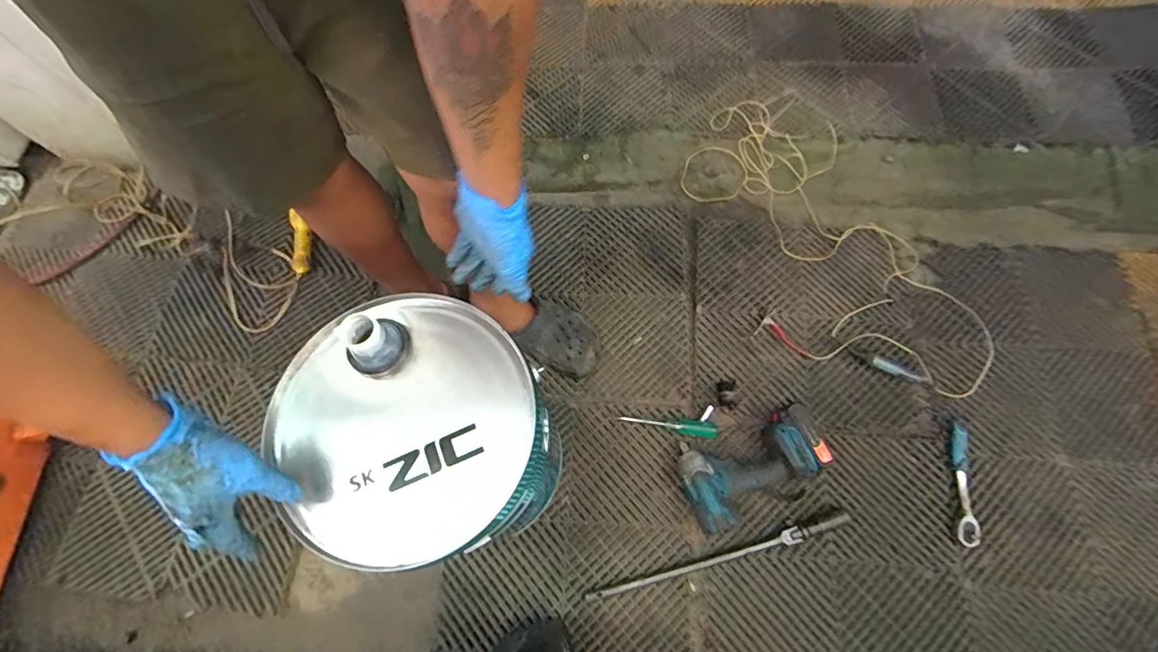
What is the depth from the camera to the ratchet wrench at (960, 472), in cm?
81.6
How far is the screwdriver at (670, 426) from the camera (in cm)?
88.1
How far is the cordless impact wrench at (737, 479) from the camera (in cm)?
82.7
